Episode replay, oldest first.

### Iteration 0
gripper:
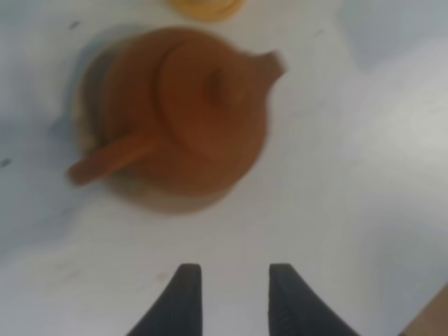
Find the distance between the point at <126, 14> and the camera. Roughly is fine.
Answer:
Depth: 26 centimetres.
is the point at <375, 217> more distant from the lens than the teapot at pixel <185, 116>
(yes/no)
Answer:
Yes

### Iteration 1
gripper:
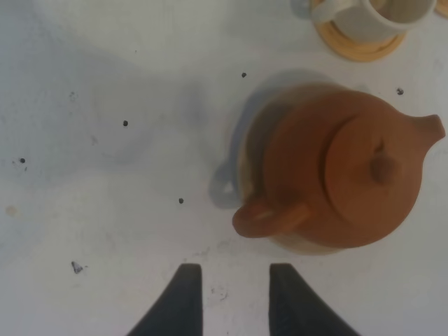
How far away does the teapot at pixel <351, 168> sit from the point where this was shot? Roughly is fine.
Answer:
21 centimetres from the camera.
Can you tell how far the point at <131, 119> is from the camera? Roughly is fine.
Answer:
It's 25 centimetres away.

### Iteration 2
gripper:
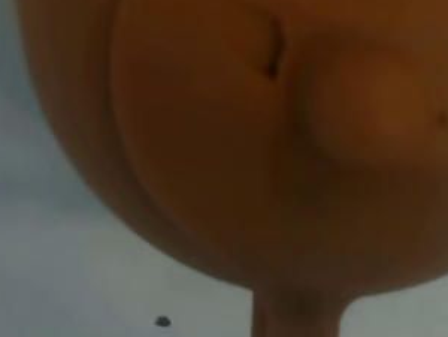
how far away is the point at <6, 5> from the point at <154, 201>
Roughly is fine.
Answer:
Straight line: 8 centimetres.
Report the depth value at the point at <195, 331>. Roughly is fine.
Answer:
Somewhere near 21 centimetres.
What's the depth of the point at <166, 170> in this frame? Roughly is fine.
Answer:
Roughly 11 centimetres from the viewpoint.

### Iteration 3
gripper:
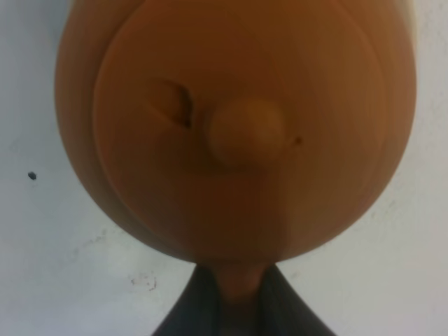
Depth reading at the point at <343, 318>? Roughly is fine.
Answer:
It's roughly 20 centimetres from the lens.
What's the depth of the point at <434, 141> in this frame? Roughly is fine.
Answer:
16 centimetres.
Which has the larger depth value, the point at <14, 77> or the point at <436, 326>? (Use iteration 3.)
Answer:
That would be the point at <436, 326>.
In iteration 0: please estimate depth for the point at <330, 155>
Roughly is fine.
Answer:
33 centimetres, roughly.
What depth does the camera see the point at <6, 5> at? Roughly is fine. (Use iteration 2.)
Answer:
It's about 18 centimetres away.
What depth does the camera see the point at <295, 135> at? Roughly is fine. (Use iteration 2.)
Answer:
I'd say 11 centimetres.
